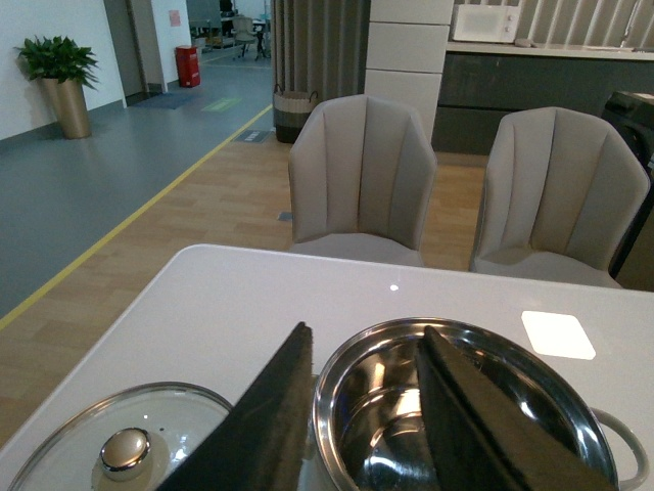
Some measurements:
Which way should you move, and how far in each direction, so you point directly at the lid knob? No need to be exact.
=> left by 8 inches, down by 11 inches
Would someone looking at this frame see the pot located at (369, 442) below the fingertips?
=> yes
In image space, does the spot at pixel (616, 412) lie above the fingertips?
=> no
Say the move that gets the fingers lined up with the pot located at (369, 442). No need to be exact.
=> right by 1 inch, down by 12 inches
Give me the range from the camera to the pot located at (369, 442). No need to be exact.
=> about 16 inches
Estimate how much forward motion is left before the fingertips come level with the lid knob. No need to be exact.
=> about 6 inches
